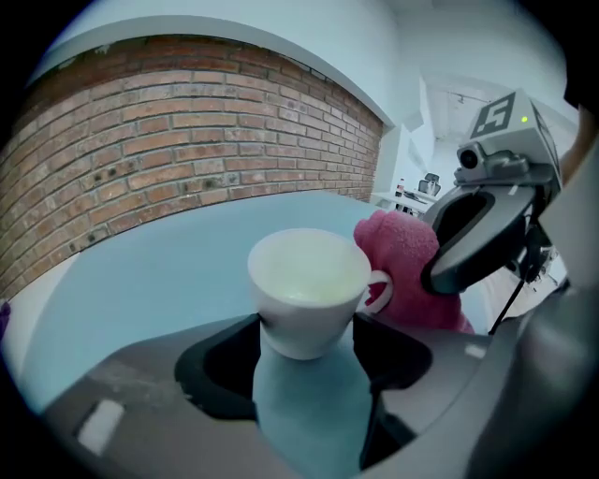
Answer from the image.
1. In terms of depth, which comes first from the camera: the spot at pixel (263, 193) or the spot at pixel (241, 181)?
the spot at pixel (241, 181)
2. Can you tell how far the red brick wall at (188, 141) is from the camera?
32.9 centimetres
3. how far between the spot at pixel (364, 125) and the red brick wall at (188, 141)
110.1 centimetres
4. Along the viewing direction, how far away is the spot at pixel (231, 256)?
23.5 centimetres
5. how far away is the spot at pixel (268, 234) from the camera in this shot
31.3 centimetres
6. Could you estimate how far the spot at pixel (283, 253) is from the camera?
8.3 centimetres
